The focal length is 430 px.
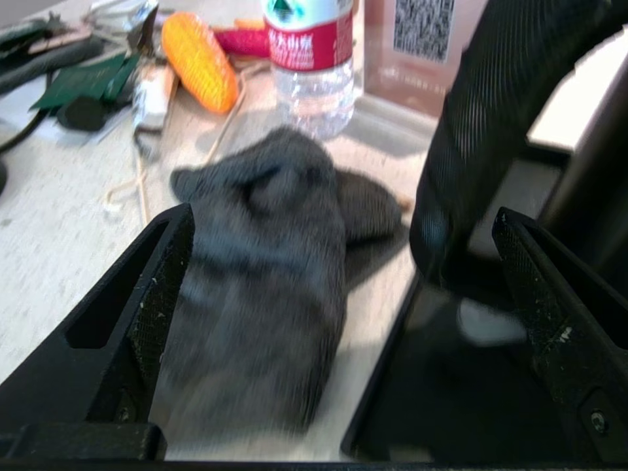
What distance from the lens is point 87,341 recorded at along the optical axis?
0.08m

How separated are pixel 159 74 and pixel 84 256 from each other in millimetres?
190

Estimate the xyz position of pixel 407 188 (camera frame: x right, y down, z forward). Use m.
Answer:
(0.066, -0.033, 0.300)

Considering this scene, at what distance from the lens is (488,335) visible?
203 millimetres

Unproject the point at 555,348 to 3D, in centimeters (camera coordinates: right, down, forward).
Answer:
(5.5, 2.6, 9.6)

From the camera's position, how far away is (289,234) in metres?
0.23

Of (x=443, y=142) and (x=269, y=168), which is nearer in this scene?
(x=443, y=142)

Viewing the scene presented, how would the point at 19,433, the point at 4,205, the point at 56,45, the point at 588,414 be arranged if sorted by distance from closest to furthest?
the point at 19,433, the point at 588,414, the point at 4,205, the point at 56,45

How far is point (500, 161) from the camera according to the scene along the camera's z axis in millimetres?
118

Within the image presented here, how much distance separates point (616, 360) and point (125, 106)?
16.69 inches

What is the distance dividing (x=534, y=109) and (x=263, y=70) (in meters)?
0.35

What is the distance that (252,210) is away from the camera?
0.23m

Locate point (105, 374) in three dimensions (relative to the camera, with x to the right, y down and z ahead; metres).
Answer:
(-0.036, 0.024, 0.072)

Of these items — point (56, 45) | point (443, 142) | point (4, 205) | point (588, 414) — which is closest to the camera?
point (588, 414)

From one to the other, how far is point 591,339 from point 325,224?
0.16 metres

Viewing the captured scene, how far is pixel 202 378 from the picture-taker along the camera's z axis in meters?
0.21

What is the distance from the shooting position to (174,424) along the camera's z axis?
0.670ft

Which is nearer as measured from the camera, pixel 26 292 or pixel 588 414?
pixel 588 414

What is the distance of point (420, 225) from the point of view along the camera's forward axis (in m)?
0.15

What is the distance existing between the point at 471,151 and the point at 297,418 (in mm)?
142

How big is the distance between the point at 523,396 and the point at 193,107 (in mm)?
344

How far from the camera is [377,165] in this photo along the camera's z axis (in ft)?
1.05
